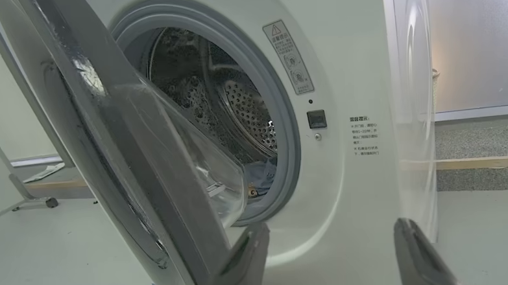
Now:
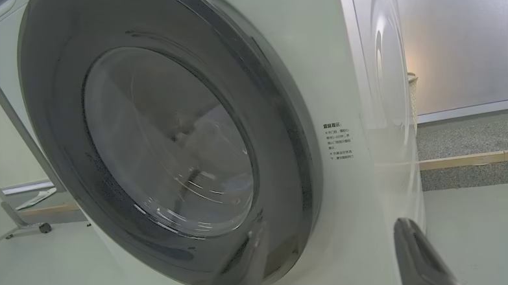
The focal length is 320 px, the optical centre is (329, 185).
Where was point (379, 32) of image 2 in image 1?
[411, 26]
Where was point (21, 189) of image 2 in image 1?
[29, 162]
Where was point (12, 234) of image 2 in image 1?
[18, 206]
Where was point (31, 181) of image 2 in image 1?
[40, 155]
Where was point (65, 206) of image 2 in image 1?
[73, 182]
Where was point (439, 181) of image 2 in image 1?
[453, 182]
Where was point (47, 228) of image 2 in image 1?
[54, 203]
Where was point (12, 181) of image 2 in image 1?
[21, 153]
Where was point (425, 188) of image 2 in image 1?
[439, 188]
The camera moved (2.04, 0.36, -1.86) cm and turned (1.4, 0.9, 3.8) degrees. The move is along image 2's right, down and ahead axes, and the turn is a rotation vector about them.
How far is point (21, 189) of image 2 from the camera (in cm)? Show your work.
Match in image 1: (29, 162)
Lens distortion: too large to triangulate
Estimated depth ≈ 233.8 cm
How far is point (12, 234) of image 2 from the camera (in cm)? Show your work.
Match in image 1: (18, 206)
Lens distortion: too large to triangulate
Estimated depth ≈ 196.5 cm
